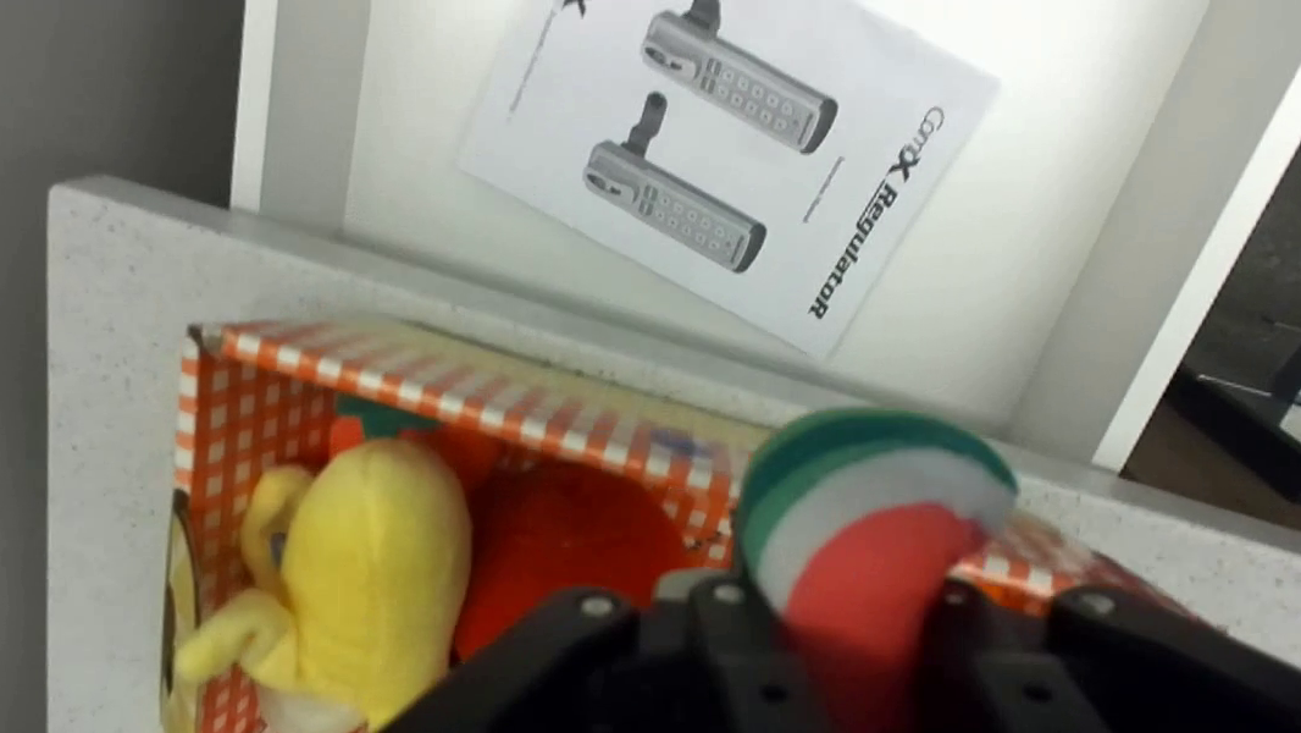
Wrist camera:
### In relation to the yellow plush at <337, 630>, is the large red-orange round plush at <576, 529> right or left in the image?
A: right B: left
A: right

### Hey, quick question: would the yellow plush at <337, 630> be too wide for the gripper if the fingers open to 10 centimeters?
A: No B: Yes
A: No

